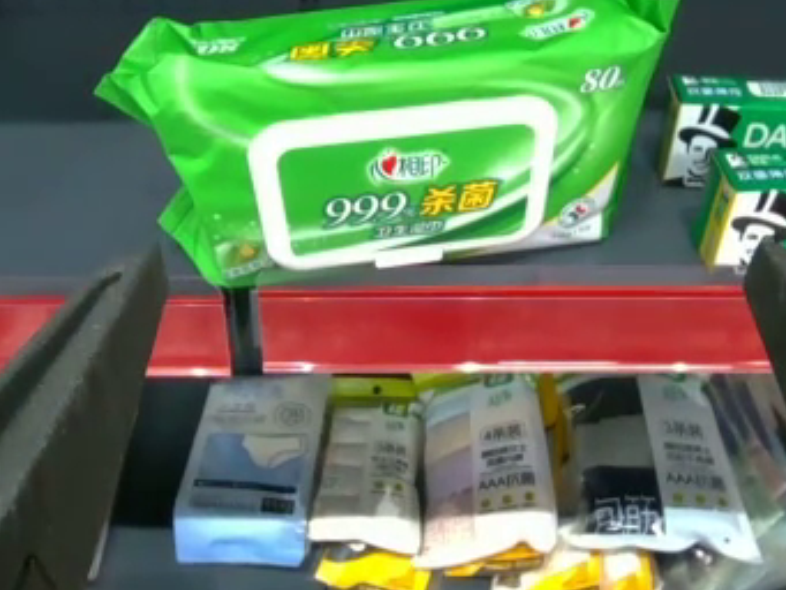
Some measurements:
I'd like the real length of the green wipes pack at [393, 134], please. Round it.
around 19 cm

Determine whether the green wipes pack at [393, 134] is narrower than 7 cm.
no

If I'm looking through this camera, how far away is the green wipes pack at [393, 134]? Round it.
around 29 cm

